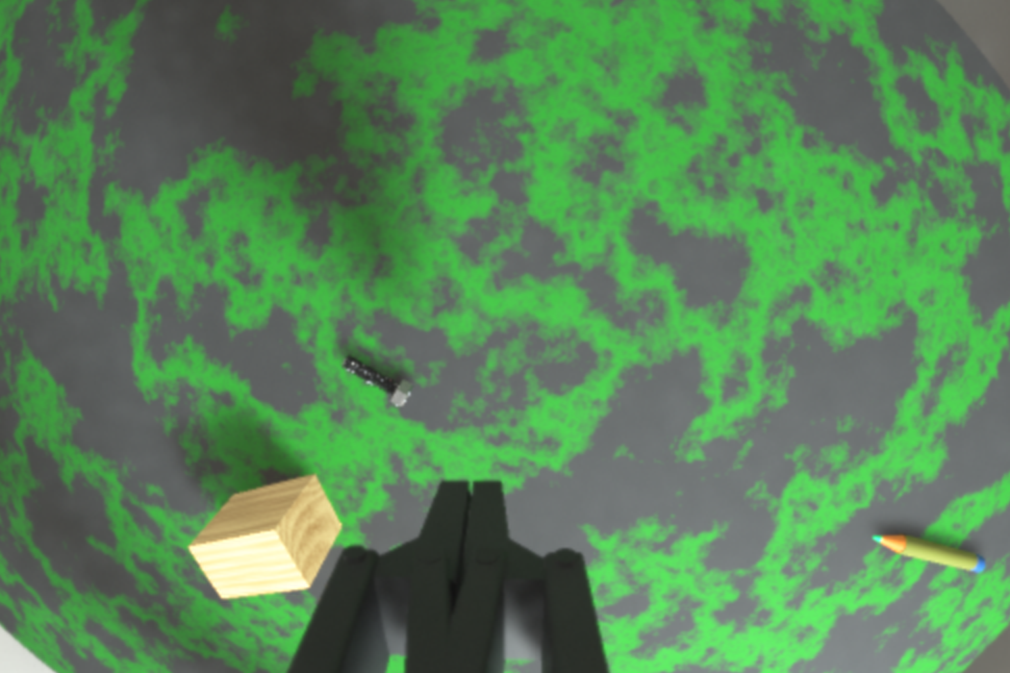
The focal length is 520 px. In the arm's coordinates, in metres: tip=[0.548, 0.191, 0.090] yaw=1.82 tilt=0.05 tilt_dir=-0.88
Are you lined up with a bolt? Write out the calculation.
Bolt: pixel (377, 380)
Going straight down, the gripper lands at: (492, 416)
Error right in the picture: about -0.041 m
Error up in the picture: about 0.017 m
Picture right, in the arm's axes = (cos(yaw), sin(yaw)) = (cos(1.82), sin(1.82)) = (-0.247, 0.969)
Picture up, in the arm's axes = (-sin(yaw), cos(yaw)) = (-0.969, -0.247)
Move = error right * picture right + error up * picture up = -0.041 * (-0.247, 0.969) + 0.017 * (-0.969, -0.247) = (-0.006, -0.044) m
New position = tip + move = (0.548, 0.191) + (-0.006, -0.044) = (0.542, 0.147) m
Distance to move = sqrt((-0.006)^2 + (-0.044)^2) = 0.044 m
Lined up (within 0.02 m)? 0.044 >= 0.02, so no
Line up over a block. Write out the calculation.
Block: pixel (267, 538)
Going straight down, the gripper lands at: (492, 416)
Error right in the picture: about -0.080 m
Error up in the picture: about -0.032 m
Picture right, in the arm's axes = (cos(yaw), sin(yaw)) = (cos(1.82), sin(1.82)) = (-0.247, 0.969)
Picture up, in the arm's axes = (-sin(yaw), cos(yaw)) = (-0.969, -0.247)
Move = error right * picture right + error up * picture up = -0.080 * (-0.247, 0.969) + (-0.032) * (-0.969, -0.247) = (0.051, -0.070) m
New position = tip + move = (0.548, 0.191) + (0.051, -0.070) = (0.599, 0.121) m
Distance to move = sqrt(0.051^2 + (-0.070)^2) = 0.087 m
Lined up before moving (within 0.02 m)? 0.087 >= 0.02, so no
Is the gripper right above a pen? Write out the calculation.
Pen: pixel (931, 551)
Going straight down, the gripper lands at: (492, 416)
Error right in the picture: about 0.229 m
Error up in the picture: about -0.069 m
Picture right, in the arm's axes = (cos(yaw), sin(yaw)) = (cos(1.82), sin(1.82)) = (-0.247, 0.969)
Picture up, in the arm's axes = (-sin(yaw), cos(yaw)) = (-0.969, -0.247)
Move = error right * picture right + error up * picture up = 0.229 * (-0.247, 0.969) + (-0.069) * (-0.969, -0.247) = (0.010, 0.239) m
New position = tip + move = (0.548, 0.191) + (0.010, 0.239) = (0.558, 0.430) m
Distance to move = sqrt(0.010^2 + 0.239^2) = 0.239 m
Lined up (within 0.02 m)? 0.239 >= 0.02, so no
